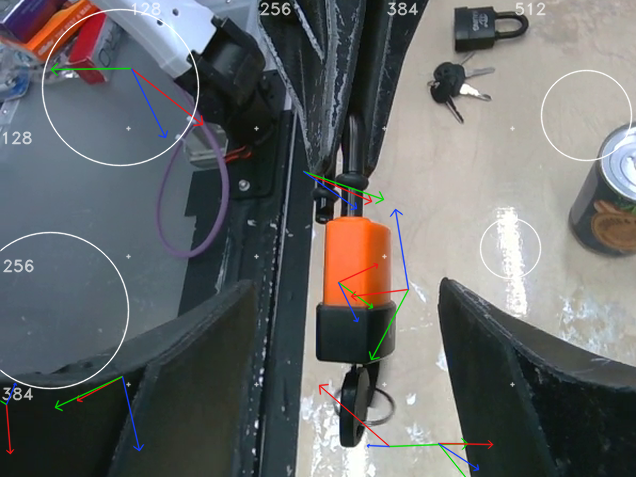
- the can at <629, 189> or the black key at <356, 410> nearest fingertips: black key
